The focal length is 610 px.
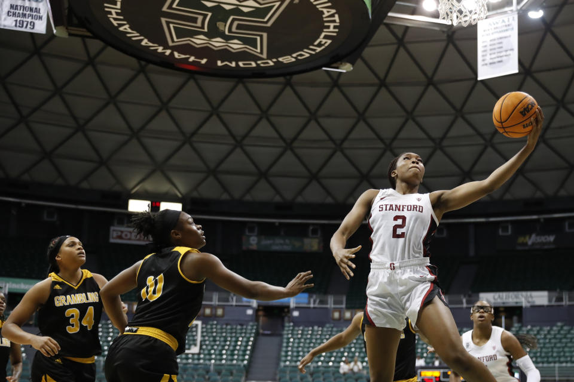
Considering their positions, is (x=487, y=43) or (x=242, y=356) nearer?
(x=487, y=43)

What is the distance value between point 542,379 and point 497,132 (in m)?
12.9

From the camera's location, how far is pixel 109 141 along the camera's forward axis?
101 feet

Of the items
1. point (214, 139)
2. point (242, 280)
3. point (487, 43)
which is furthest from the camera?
point (214, 139)

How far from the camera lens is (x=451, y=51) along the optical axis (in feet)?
86.0

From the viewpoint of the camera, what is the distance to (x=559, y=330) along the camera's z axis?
2588cm

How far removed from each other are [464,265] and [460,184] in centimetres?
569

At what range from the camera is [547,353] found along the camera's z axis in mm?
23859

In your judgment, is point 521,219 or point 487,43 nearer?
point 487,43

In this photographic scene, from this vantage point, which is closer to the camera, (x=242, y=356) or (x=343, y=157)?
(x=242, y=356)

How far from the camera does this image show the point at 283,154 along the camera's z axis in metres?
32.1

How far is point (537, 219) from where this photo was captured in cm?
3362

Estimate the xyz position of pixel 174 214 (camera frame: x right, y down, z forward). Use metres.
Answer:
(-0.85, 0.18, 4.62)

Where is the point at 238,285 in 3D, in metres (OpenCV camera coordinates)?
(-0.34, 0.65, 4.26)

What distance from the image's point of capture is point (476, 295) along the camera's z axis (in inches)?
1219

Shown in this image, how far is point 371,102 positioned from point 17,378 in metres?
24.0

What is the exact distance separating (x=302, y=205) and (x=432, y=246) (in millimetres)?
8077

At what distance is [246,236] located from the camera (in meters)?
36.0

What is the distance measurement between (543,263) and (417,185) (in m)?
30.3

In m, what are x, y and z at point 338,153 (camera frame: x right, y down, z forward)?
(2.66, -1.94, 31.88)

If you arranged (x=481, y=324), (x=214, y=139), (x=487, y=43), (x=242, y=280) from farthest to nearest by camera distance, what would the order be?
1. (x=214, y=139)
2. (x=487, y=43)
3. (x=481, y=324)
4. (x=242, y=280)

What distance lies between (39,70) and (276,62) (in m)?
15.2

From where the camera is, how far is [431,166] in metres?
31.7
